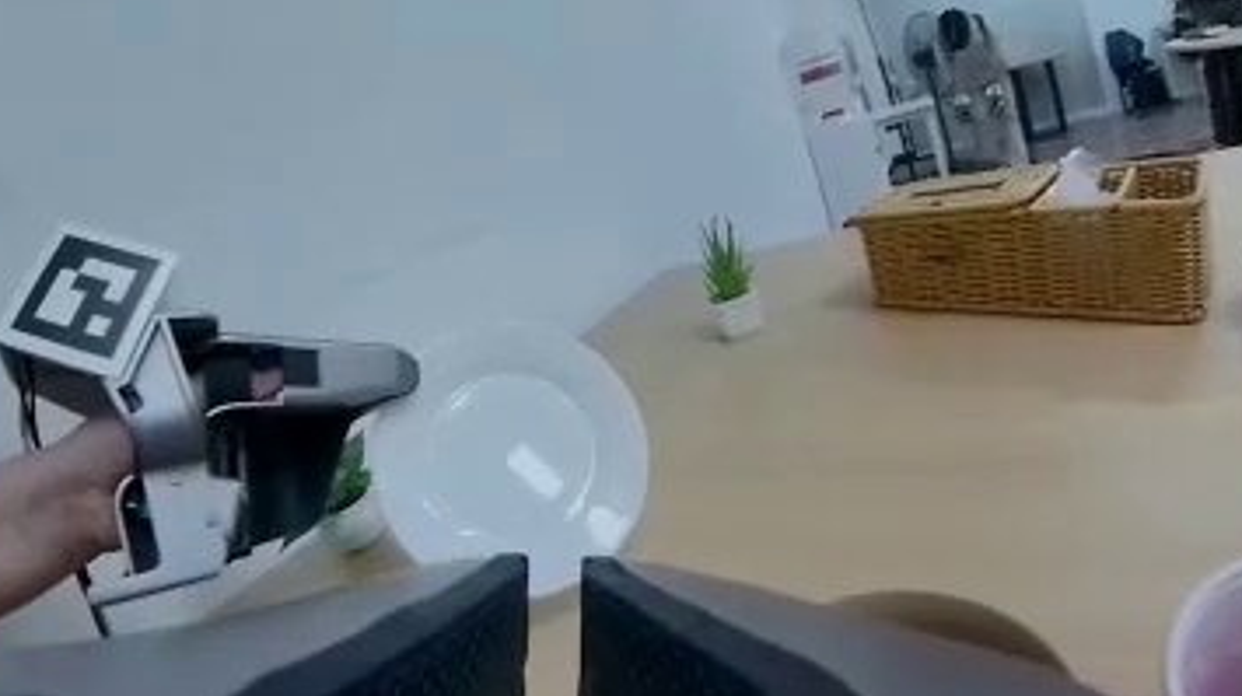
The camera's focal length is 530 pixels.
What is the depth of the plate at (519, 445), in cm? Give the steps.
Real size: about 15.0 cm
Edge pixels: (380, 416), (646, 491)
Size in the image = sqrt((646 - 380)^2 + (491 - 416)^2) = 276 px
Distance = focal length * real size / size in the image = 530 * 15.0 / 276 = 28.8 cm
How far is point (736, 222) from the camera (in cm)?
147.6
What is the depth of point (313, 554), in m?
0.440
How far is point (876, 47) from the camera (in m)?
3.935
